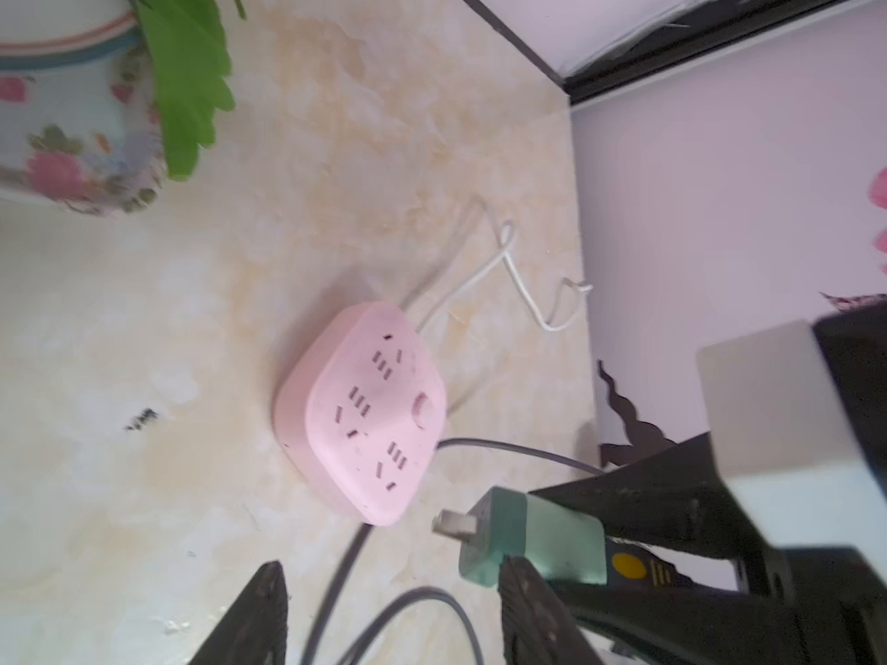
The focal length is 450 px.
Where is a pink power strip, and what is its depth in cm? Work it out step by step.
Location: (359, 411)
Endpoints: (315, 489), (419, 336)
Apparent size = √((419 - 315)² + (489 - 336)²) = 185 px
Real size ≈ 10.2 cm
Depth = focal length · real size / apparent size = 450 · 10.2 / 185 = 24.8 cm
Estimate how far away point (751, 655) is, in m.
0.118
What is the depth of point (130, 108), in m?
0.179
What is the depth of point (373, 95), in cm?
30.2
